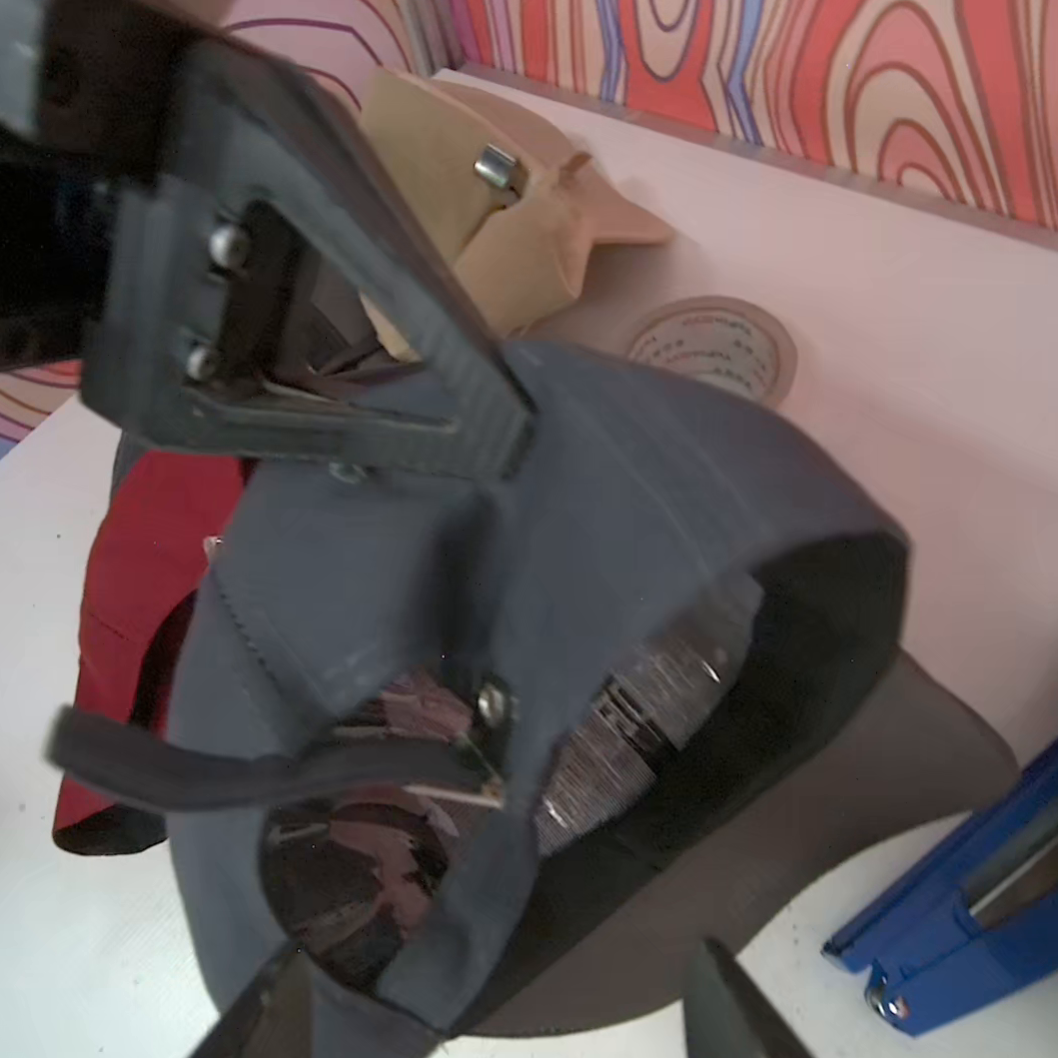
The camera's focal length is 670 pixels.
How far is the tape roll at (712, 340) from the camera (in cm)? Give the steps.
Real size ~ 8.9 cm
Edge pixels: (646, 316), (794, 367)
Size in the image = sqrt((794 - 646)**2 + (367 - 316)**2) = 157 px
Depth = focal length * real size / size in the image = 670 * 8.9 / 157 = 38.0 cm
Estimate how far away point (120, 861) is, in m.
0.368
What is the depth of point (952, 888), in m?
0.252
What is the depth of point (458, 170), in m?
0.443
